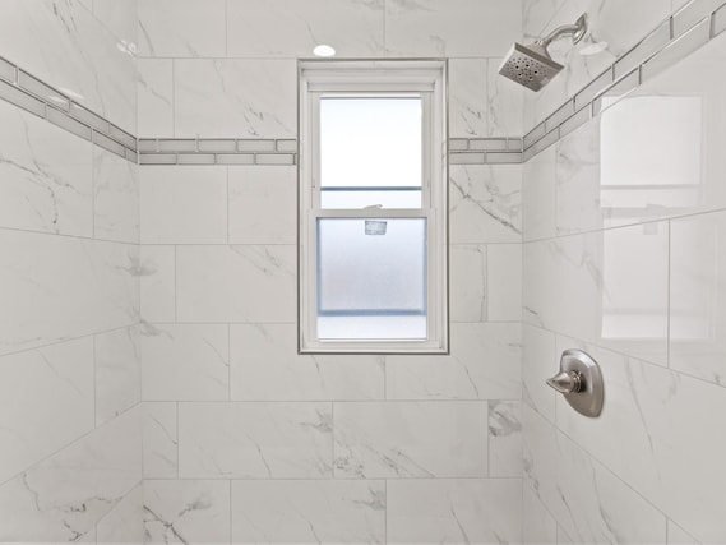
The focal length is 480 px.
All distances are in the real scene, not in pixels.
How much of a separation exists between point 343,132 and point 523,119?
679mm

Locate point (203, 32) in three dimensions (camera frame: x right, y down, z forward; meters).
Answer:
(-0.58, -0.87, 1.73)

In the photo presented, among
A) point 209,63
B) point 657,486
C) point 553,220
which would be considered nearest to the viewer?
point 657,486

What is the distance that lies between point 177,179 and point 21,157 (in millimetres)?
634

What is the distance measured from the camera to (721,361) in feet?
2.52

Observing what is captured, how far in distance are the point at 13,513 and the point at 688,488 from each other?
142 cm

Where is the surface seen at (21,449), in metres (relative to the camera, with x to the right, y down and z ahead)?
(-0.80, 0.42, 1.12)

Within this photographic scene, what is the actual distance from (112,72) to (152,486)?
1.46 meters

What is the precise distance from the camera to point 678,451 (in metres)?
0.89

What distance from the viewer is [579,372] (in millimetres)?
1239

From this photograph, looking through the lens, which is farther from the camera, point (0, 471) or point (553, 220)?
point (553, 220)

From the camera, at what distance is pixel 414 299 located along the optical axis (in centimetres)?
188

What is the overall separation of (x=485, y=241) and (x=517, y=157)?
33 cm

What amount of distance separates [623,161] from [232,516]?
1710mm

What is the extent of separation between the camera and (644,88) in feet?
3.24

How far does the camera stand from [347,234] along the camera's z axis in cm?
187

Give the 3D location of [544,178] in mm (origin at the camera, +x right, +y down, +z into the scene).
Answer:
(587, -306, 1535)

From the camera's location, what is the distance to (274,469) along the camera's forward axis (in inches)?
68.9

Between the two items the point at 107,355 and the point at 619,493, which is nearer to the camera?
the point at 619,493

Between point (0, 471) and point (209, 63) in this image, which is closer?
point (0, 471)

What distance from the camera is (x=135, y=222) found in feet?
5.62

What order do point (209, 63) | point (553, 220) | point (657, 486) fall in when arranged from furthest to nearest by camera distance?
point (209, 63) → point (553, 220) → point (657, 486)

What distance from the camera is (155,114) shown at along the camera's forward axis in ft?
5.69
